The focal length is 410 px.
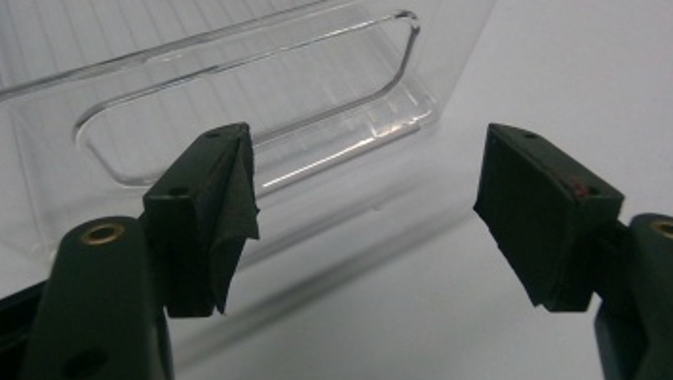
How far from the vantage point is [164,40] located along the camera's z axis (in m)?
0.182

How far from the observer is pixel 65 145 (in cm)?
8.9

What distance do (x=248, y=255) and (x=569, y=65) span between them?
0.175 m

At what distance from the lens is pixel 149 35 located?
0.183 metres

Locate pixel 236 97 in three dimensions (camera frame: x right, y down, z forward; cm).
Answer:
(-4.1, -3.8, 17.1)

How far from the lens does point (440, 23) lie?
4.52 inches

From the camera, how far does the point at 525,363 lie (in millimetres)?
135

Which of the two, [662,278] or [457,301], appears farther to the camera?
[457,301]

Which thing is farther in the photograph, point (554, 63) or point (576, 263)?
point (554, 63)

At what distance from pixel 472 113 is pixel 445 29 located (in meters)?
0.067

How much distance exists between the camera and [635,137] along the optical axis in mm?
180

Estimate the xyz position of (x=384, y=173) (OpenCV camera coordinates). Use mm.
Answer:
(19, -6, 162)

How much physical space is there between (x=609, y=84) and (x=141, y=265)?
0.707 feet

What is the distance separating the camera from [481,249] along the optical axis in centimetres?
15.1

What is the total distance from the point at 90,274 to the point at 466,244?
122mm

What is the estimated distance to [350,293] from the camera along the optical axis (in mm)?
141

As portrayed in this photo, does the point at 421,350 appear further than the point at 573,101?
No
